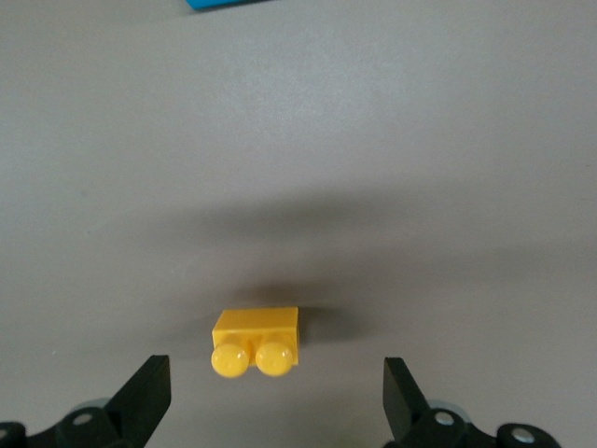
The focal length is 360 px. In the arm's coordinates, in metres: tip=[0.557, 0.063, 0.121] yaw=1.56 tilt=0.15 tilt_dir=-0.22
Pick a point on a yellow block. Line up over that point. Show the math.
Yellow block: at (256, 341)
Spot straight below the gripper: (293, 267)
Gap right in the picture ≈ -0.025 m
Gap up in the picture ≈ -0.041 m
Picture right, in the arm's axes = (cos(yaw), sin(yaw)) = (cos(1.56), sin(1.56)) = (0.011, 1.000)
Picture up, in the arm's axes = (-sin(yaw), cos(yaw)) = (-1.000, 0.011)
Move = gap right × picture right + gap up × picture up = -0.025 × (0.011, 1.000) + (-0.041) × (-1.000, 0.011) = (0.041, -0.025) m
New position = tip + move = (0.557, 0.063) + (0.041, -0.025) = (0.598, 0.038) m
Distance to move = √(0.041² + (-0.025)²) = 0.048 m
Lined up before moving (within 0.02 m)? 0.048 ≥ 0.02, so no
